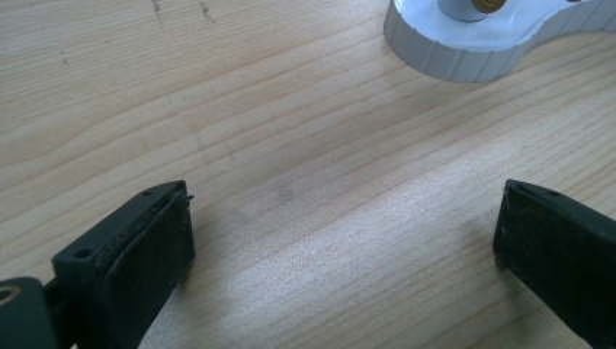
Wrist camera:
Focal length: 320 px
What's the camera's distance to the spot at pixel x=377, y=303? Answer: 3.5 in
What's the distance to the spot at pixel x=295, y=23 from the camera position? Answer: 5.6 in
Determine whether the spot at pixel x=369, y=154 is positioned at a distance of less than 9 in from the camera. Answer: Yes
